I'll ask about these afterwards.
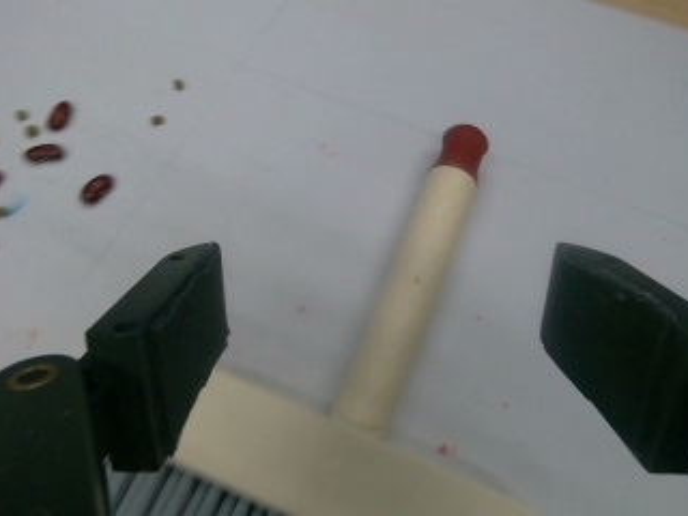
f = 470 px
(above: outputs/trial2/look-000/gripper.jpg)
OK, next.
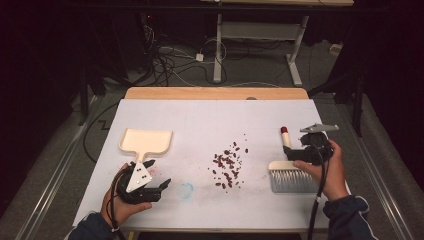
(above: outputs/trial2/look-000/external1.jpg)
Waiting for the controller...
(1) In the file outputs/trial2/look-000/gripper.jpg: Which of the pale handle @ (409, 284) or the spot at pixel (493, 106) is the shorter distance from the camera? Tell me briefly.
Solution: It's the pale handle @ (409, 284).
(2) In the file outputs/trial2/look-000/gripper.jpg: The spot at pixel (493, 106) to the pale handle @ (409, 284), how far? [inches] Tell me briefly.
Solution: Around 4.8 inches.
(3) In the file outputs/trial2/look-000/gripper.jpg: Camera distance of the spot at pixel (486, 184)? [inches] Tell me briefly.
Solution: I'd estimate 8.9 inches.
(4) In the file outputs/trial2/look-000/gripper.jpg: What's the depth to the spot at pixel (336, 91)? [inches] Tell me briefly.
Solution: About 9.6 inches.
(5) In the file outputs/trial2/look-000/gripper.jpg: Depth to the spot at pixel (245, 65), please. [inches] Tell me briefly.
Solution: Roughly 9.7 inches from the viewpoint.
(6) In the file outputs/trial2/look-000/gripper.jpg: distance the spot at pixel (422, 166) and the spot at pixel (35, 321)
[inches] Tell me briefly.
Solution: Estimated: 7.0 inches.
